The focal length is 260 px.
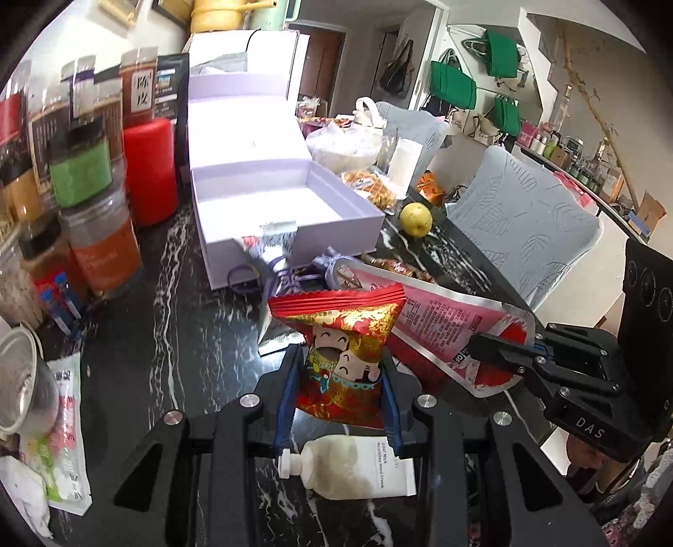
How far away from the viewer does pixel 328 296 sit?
0.320 feet

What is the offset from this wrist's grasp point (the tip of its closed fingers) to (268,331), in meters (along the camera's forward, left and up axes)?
(0.083, 0.057, -0.005)

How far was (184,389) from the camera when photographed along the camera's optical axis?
0.559 feet

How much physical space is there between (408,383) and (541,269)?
2.065 feet

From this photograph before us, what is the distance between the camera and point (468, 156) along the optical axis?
1.952 meters

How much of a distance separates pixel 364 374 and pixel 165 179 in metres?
0.373

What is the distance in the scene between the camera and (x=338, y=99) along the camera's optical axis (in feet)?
9.975

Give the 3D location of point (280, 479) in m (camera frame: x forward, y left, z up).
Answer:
(0.139, 0.038, -0.135)

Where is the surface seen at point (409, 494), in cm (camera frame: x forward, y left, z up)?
(14.0, -5.5, -15.7)

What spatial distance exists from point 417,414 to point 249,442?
53 mm

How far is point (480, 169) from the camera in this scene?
0.647m

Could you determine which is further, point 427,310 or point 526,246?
point 526,246

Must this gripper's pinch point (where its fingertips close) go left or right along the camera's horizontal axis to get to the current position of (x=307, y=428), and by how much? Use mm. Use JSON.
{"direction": "left", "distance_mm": 20}

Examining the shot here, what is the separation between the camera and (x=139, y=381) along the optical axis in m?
0.161

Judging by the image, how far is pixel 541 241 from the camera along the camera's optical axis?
1.628ft

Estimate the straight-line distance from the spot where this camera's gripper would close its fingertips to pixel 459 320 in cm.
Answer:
7.8

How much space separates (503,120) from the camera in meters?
1.628

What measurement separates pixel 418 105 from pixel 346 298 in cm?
219.5

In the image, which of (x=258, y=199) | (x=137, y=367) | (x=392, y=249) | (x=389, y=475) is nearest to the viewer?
(x=389, y=475)

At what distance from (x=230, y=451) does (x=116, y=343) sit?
0.714 ft

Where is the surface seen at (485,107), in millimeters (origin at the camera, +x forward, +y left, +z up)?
(1723, -1436, 1689)

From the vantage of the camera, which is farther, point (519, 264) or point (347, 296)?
point (519, 264)

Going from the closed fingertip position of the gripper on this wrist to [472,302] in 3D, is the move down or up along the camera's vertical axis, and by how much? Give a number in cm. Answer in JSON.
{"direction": "up", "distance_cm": 2.4}

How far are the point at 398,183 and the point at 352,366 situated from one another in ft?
1.626

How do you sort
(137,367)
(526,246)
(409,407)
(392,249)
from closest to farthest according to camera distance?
(409,407)
(137,367)
(392,249)
(526,246)

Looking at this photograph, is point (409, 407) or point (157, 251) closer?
point (409, 407)

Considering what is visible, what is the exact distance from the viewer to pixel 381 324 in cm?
8.9
